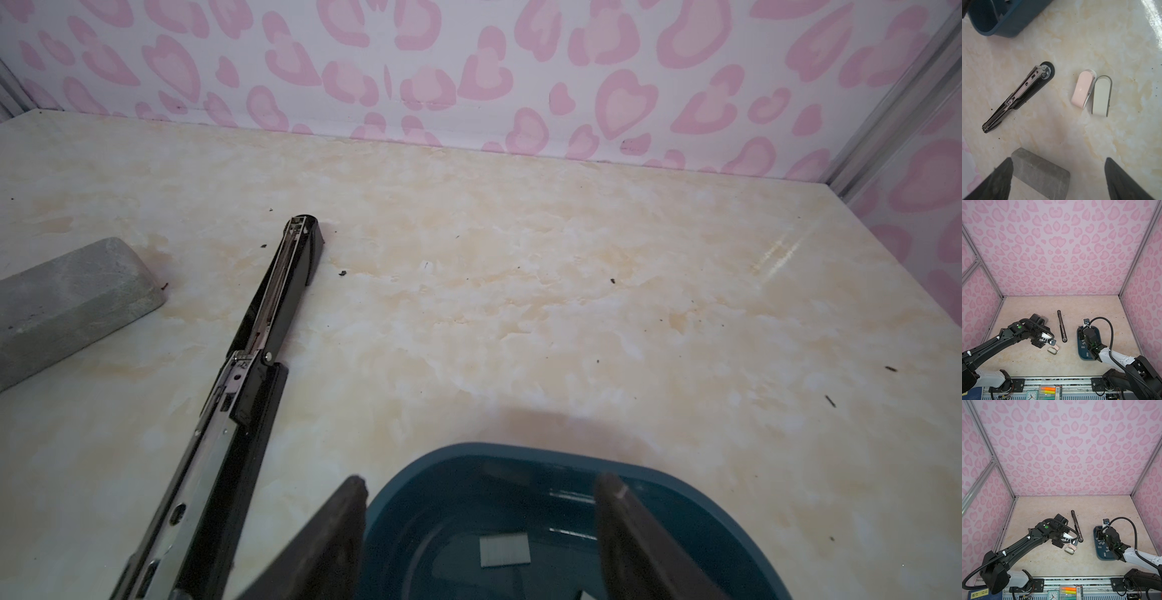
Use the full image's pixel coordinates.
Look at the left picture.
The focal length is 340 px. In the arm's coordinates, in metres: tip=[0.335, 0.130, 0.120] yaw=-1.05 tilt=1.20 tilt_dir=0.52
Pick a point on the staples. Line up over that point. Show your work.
Staples: pixel (504, 551)
Spot straight below the gripper: (474, 552)
Gap right in the image ≈ 0.017 m
Gap up in the image ≈ 0.001 m
Image right, in the arm's axes = (cos(yaw), sin(yaw)) = (cos(-1.05), sin(-1.05)) = (0.498, -0.867)
Image up, in the arm's axes = (-sin(yaw), cos(yaw)) = (0.867, 0.498)
Move = gap right * image right + gap up * image up = 0.017 * (0.498, -0.867) + 0.001 * (0.867, 0.498) = (0.009, -0.014) m
New position = tip + move = (0.335, 0.130) + (0.009, -0.014) = (0.344, 0.116) m
Distance to move = sqrt(0.009^2 + (-0.014)^2) = 0.017 m
Lined up before moving (within 0.02 m)? 0.017 < 0.02, so yes
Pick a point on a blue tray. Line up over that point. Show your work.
Blue tray: pixel (520, 456)
Spot straight below the gripper: (474, 552)
Gap right in the image ≈ 0.021 m
Gap up in the image ≈ 0.025 m
Image right, in the arm's axes = (cos(yaw), sin(yaw)) = (cos(-1.05), sin(-1.05)) = (0.498, -0.867)
Image up, in the arm's axes = (-sin(yaw), cos(yaw)) = (0.867, 0.498)
Move = gap right * image right + gap up * image up = 0.021 * (0.498, -0.867) + 0.025 * (0.867, 0.498) = (0.032, -0.006) m
New position = tip + move = (0.335, 0.130) + (0.032, -0.006) = (0.367, 0.124) m
Distance to move = sqrt(0.032^2 + (-0.006)^2) = 0.033 m
Lined up before moving (within 0.02 m)? 0.033 >= 0.02, so no
